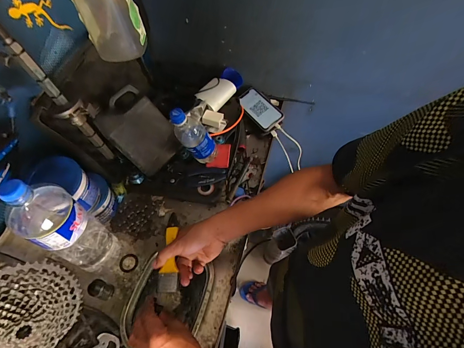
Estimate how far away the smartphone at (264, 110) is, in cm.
80.0
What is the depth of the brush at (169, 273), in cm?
48.5
